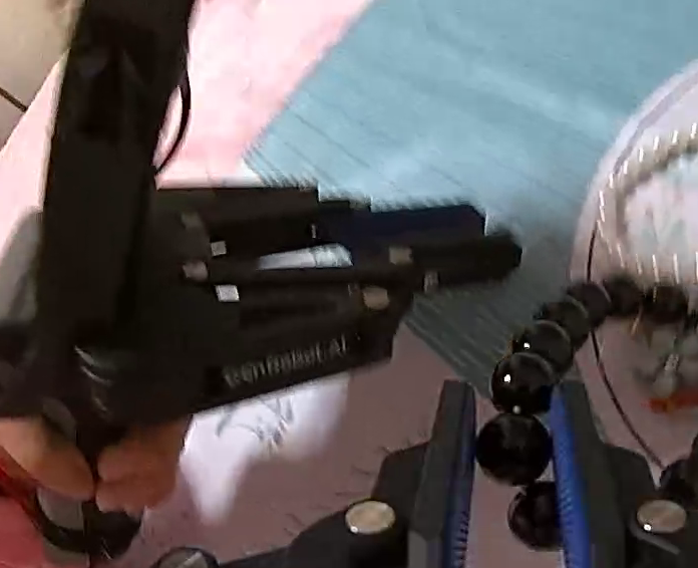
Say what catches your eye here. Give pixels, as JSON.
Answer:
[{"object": "black bead bracelet", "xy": [508, 435]}]

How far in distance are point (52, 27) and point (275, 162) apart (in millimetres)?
2447

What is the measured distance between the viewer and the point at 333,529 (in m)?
0.082

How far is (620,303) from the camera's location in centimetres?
17.8

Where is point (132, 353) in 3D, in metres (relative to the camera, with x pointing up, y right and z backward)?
(-0.018, -0.055, -0.147)

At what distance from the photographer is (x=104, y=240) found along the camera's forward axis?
5.55 inches

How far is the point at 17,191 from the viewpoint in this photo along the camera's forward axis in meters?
1.355

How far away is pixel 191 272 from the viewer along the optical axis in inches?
7.05

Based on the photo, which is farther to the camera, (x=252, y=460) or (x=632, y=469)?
(x=252, y=460)

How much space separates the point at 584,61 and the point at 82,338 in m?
0.228

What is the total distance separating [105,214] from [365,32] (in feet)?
0.920

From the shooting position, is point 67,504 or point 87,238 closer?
point 87,238

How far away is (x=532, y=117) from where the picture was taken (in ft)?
0.827

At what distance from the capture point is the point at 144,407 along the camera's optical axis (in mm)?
153

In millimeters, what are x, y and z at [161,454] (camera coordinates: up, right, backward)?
(-53, -61, -185)

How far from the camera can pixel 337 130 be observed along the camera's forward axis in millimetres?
341

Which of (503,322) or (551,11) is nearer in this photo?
(503,322)

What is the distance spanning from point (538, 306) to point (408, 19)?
216 mm
